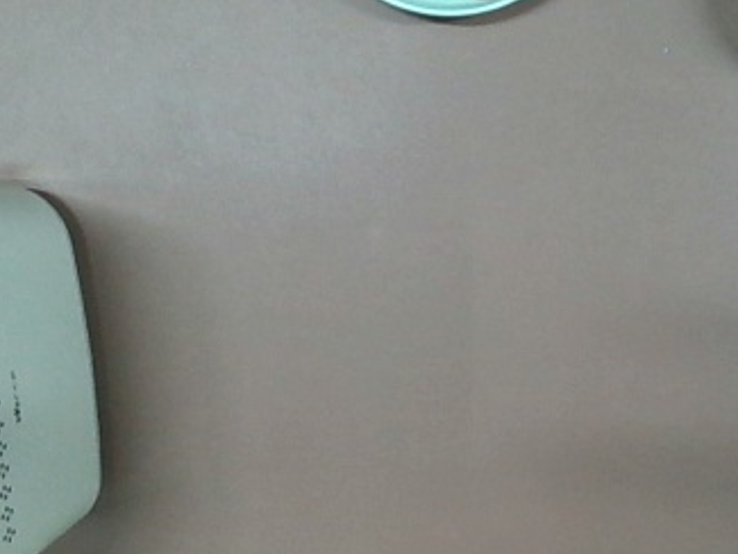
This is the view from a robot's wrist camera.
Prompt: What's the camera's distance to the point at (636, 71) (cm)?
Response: Its depth is about 57.9 cm.

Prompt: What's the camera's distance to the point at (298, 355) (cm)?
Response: Its depth is about 63.0 cm.

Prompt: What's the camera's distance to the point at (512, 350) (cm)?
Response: Its depth is about 60.8 cm.

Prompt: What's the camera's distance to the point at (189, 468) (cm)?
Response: Its depth is about 65.0 cm.

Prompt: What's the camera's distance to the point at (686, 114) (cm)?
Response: Its depth is about 57.7 cm.

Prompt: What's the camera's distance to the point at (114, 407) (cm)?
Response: Its depth is about 65.3 cm.

